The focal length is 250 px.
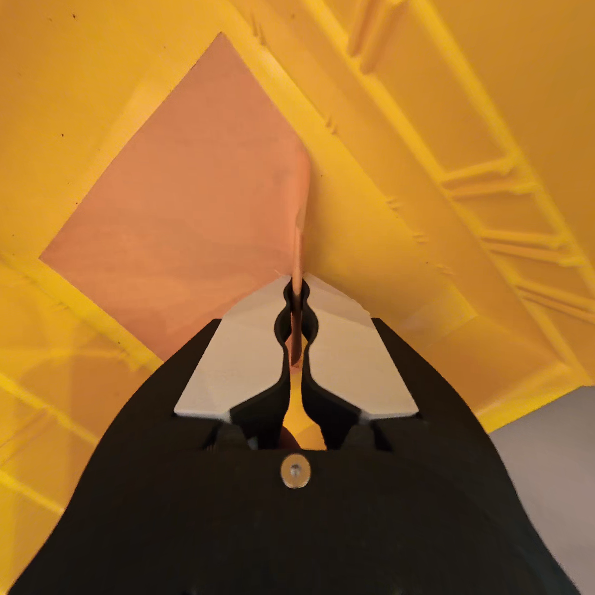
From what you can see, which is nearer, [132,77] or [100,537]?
[100,537]

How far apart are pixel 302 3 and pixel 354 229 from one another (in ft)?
0.274

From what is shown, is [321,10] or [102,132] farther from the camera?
[102,132]

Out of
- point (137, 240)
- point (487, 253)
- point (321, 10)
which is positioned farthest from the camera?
point (137, 240)

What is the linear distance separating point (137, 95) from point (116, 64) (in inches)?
0.53

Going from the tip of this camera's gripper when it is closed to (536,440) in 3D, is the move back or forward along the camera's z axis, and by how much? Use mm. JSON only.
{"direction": "forward", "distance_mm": 38}

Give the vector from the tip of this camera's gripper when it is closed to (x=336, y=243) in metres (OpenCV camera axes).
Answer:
(0.021, -0.019, -0.006)

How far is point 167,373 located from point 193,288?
0.284 feet

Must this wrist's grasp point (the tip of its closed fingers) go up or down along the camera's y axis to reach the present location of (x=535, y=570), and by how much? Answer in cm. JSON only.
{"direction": "down", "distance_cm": 5.5}

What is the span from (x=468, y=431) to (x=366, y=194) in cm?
10.8

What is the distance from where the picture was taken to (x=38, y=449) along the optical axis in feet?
0.376

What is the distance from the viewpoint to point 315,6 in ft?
0.222

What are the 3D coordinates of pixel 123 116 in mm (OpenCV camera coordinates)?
(-84, -87, 121)

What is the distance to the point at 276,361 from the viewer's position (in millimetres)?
77

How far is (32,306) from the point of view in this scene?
0.477 ft

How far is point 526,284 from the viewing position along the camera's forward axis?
0.084m

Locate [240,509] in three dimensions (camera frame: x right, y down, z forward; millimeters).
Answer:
(-10, 37, 44)

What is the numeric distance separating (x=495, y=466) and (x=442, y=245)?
0.089m

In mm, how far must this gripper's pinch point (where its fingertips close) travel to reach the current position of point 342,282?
26

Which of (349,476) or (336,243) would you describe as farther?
(336,243)

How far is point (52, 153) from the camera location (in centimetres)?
12.8

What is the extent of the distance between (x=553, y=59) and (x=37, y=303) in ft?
0.743

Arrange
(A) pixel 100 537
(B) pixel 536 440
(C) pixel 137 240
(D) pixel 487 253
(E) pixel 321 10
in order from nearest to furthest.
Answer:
(A) pixel 100 537 → (E) pixel 321 10 → (D) pixel 487 253 → (C) pixel 137 240 → (B) pixel 536 440

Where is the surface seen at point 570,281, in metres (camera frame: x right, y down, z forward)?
(0.074, -0.004, 0.068)

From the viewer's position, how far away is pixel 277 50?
0.334ft

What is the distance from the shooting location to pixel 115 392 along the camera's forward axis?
150 mm

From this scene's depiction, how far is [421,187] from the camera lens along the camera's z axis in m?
0.092
